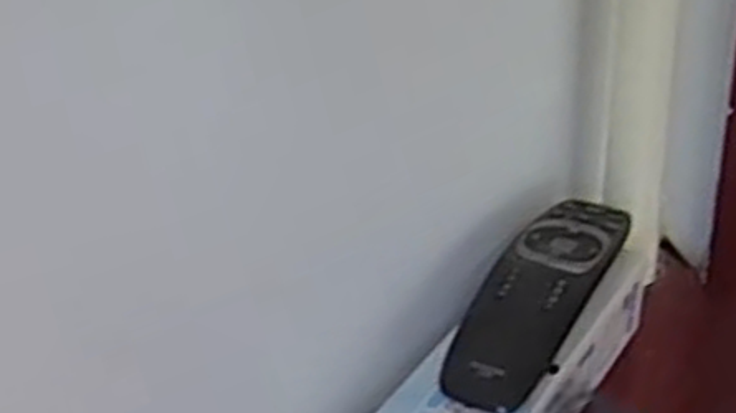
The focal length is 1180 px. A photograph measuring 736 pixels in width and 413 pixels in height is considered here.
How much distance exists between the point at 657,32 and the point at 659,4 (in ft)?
0.049

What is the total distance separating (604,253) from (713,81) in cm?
14.4

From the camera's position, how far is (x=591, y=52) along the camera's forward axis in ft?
2.041

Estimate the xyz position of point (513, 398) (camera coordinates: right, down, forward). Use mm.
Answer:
(60, 80, 487)

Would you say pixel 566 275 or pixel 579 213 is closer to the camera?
pixel 566 275

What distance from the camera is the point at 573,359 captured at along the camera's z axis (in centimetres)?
51.7

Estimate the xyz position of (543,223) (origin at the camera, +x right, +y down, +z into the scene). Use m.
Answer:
(0.085, 0.008, 0.571)

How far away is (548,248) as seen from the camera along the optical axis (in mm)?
547

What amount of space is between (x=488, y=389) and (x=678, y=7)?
22.0 centimetres

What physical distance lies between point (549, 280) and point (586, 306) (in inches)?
0.84

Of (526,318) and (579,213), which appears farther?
(579,213)

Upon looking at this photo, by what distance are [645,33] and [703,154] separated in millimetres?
103

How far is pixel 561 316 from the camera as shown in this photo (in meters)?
0.513

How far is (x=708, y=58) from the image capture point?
0.633 metres

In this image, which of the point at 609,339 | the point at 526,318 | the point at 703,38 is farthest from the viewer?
the point at 703,38

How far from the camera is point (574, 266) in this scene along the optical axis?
0.534 m

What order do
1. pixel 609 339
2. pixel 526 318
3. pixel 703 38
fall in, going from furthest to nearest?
1. pixel 703 38
2. pixel 609 339
3. pixel 526 318

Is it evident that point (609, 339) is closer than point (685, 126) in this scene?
Yes

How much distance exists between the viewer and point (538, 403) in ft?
1.624

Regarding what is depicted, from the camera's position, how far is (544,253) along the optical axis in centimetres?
54.4

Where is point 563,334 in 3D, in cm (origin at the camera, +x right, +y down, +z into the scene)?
(8.5, 5.6, 50.9)

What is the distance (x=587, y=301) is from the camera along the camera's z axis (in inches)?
20.87

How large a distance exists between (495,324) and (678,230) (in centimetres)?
23.3
